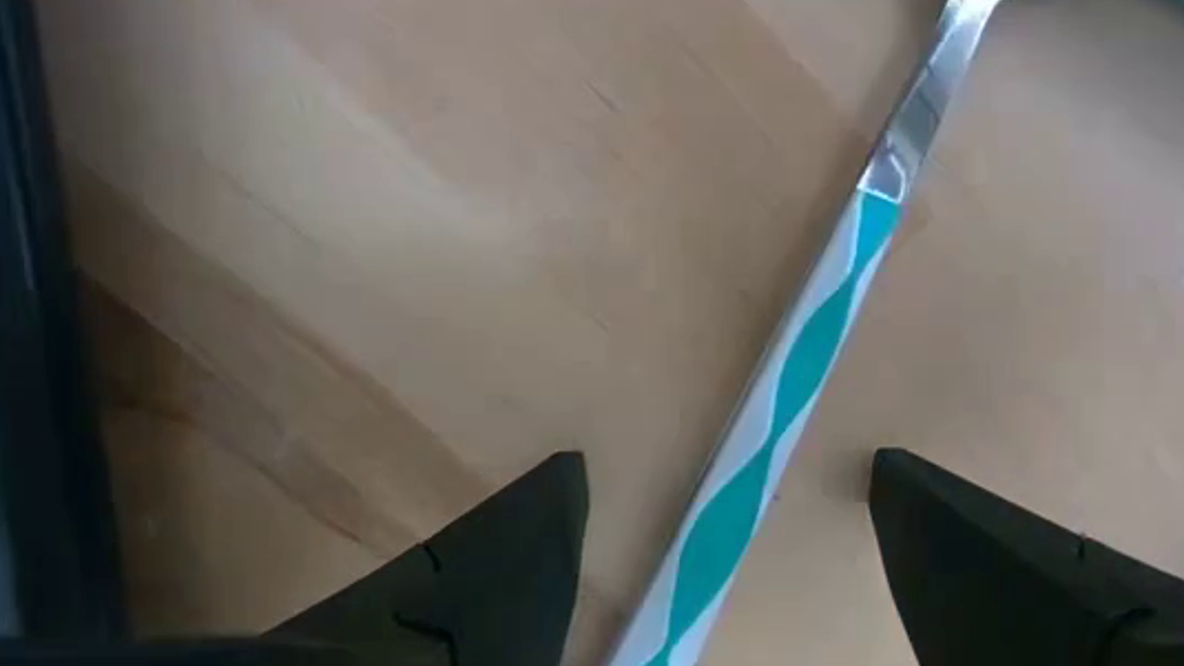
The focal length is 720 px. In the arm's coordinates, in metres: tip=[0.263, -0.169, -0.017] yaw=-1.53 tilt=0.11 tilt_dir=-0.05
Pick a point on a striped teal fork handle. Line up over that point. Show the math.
Striped teal fork handle: pixel (791, 392)
Where the gripper would land: (745, 487)
Offset right in the picture ≈ 0.006 m
Offset up in the picture ≈ 0.016 m
Picture right, in the arm's axes = (cos(yaw), sin(yaw)) = (cos(-1.53), sin(-1.53)) = (0.041, -0.999)
Picture up, in the arm's axes = (-sin(yaw), cos(yaw)) = (0.999, 0.041)
Move = offset right × picture right + offset up × picture up = 0.006 × (0.041, -0.999) + 0.016 × (0.999, 0.041) = (0.016, -0.005) m
Goal = tip + move = (0.263, -0.169) + (0.016, -0.005) = (0.279, -0.174) m
Distance to move = √(0.016² + (-0.005)²) = 0.017 m
Lined up already (within 0.02 m)? 0.017 < 0.02, so yes
